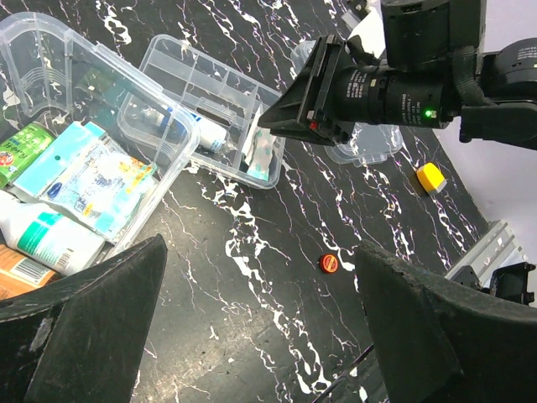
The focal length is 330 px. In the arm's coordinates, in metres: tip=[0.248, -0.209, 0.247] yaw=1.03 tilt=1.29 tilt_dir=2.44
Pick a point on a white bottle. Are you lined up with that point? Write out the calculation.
White bottle: pixel (59, 243)
Where the gripper would land if it went straight down: (154, 294)
Offset right in the image ≈ -0.093 m
Offset up in the image ≈ 0.032 m
Image right, in the arm's axes = (cos(yaw), sin(yaw)) = (cos(1.03), sin(1.03)) = (0.515, 0.857)
Image up, in the arm's axes = (-sin(yaw), cos(yaw)) = (-0.857, 0.515)
Move = offset right × image right + offset up × image up = -0.093 × (0.515, 0.857) + 0.032 × (-0.857, 0.515) = (-0.075, -0.063) m
New position = tip + move = (0.248, -0.209) + (-0.075, -0.063) = (0.173, -0.272) m
Distance to move = √((-0.075)² + (-0.063)²) = 0.098 m
Lined up (within 0.02 m)? 0.098 ≥ 0.02, so no
